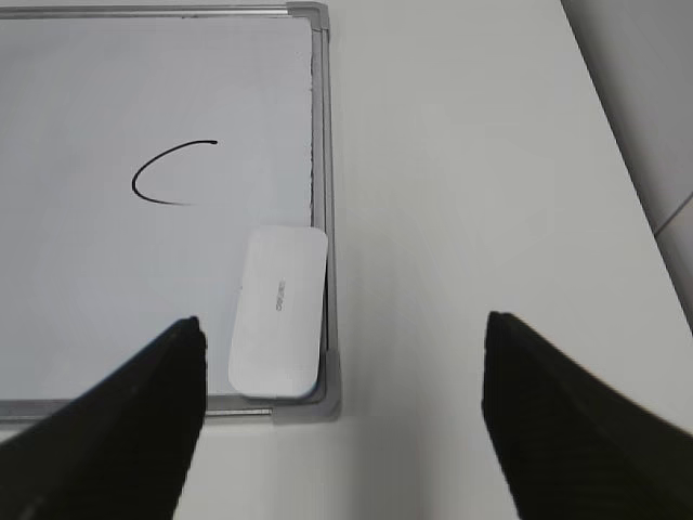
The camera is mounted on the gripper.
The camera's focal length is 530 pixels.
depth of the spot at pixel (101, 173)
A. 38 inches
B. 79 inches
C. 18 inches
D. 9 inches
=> C.
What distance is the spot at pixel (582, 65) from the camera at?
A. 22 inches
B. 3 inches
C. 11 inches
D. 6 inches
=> A.
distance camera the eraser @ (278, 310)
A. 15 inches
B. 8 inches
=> A.
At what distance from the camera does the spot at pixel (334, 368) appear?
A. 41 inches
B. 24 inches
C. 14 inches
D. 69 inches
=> C.
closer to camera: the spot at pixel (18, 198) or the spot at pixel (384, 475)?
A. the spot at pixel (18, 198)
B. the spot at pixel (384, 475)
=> B.
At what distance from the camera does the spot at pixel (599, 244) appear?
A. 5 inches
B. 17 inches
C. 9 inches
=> B.
